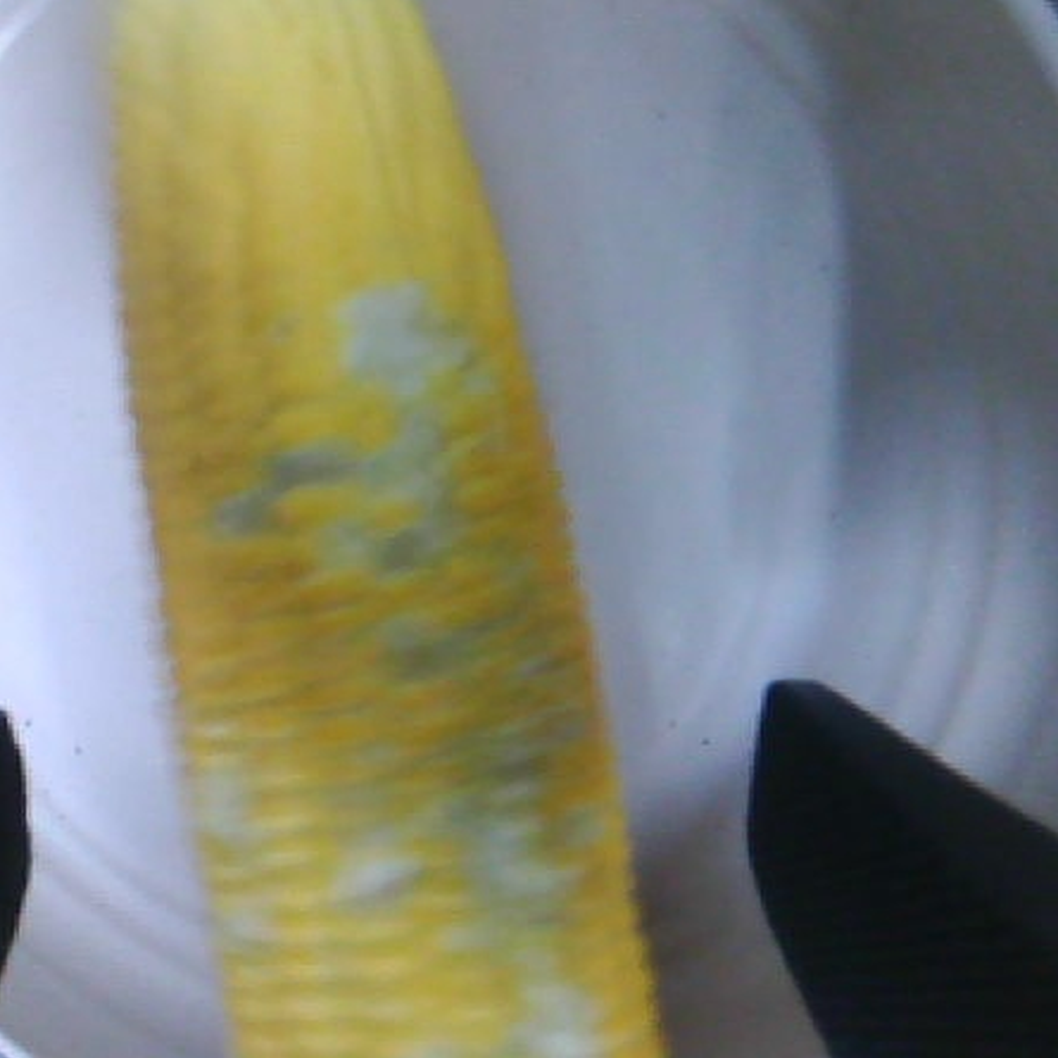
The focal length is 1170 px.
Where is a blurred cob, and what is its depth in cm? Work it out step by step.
Location: (369, 433)
Endpoints: (160, 567), (561, 499)
Apparent span = sqrt((561 - 160)**2 + (567 - 499)**2) = 407 px
True span ~ 4.1 cm
Depth = focal length * true span / apparent span = 1170 * 4.1 / 407 = 11.8 cm
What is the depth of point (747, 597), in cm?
14.8
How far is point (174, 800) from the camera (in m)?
0.180
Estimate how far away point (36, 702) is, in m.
0.183
